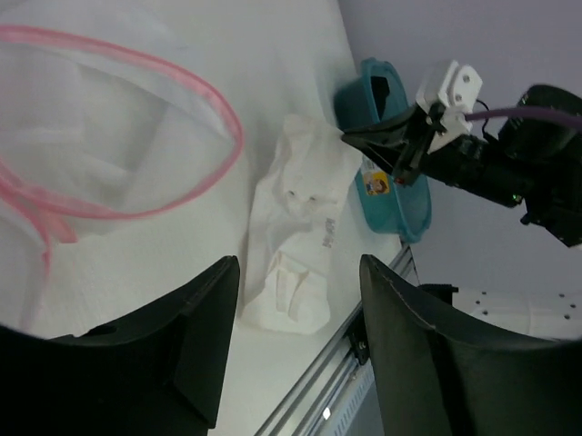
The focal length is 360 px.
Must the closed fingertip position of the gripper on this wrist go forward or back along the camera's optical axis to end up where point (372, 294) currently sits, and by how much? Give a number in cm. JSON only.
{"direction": "back", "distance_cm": 2.6}

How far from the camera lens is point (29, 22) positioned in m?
0.223

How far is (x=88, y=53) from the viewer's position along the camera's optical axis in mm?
240

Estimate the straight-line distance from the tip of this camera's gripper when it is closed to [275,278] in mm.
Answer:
296

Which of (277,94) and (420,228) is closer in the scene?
(277,94)

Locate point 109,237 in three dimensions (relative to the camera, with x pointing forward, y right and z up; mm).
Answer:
(284, -149, -15)

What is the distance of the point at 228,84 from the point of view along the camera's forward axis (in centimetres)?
43.7

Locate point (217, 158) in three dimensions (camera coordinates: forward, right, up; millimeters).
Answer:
(312, -68, 53)

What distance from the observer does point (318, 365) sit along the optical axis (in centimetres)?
49.8

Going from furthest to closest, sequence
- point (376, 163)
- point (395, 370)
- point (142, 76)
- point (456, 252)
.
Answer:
point (456, 252)
point (376, 163)
point (142, 76)
point (395, 370)

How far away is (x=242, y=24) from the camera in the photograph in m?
0.482

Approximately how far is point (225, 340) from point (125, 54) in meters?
0.228

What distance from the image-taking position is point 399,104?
32.00 inches

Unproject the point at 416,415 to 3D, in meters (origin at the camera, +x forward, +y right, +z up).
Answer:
(0.077, 0.027, -0.043)

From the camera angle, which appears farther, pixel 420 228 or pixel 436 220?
pixel 436 220

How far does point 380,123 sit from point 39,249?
34.6 cm

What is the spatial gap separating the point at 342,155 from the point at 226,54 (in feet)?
0.641

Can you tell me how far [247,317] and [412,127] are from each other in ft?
0.884

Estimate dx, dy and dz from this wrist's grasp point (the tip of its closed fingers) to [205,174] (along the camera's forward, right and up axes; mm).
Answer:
(153, -77, 56)

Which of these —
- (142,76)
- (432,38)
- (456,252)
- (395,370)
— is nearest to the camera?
(395,370)

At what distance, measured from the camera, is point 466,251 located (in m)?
0.851

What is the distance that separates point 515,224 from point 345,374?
52.2 cm

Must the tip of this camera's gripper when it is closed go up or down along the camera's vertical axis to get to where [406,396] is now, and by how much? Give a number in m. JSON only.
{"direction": "down", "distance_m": 0.023}

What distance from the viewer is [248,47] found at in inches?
19.07

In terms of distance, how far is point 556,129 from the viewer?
306 millimetres

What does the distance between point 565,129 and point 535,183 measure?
0.064 meters

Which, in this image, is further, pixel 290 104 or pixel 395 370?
pixel 290 104
